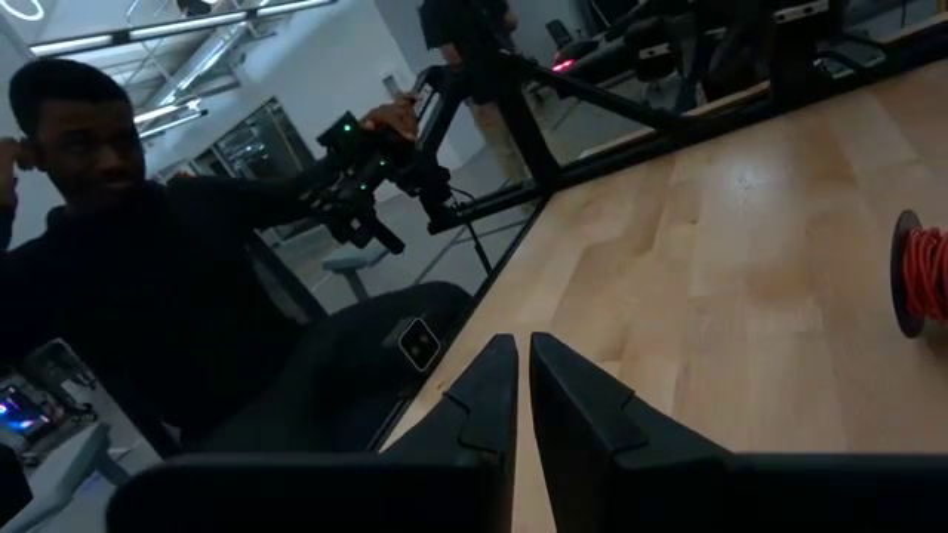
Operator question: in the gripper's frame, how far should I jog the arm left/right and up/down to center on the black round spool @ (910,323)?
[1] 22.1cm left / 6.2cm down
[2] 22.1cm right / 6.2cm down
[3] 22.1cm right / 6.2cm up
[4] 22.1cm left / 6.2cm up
2
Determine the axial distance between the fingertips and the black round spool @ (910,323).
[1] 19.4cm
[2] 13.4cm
2
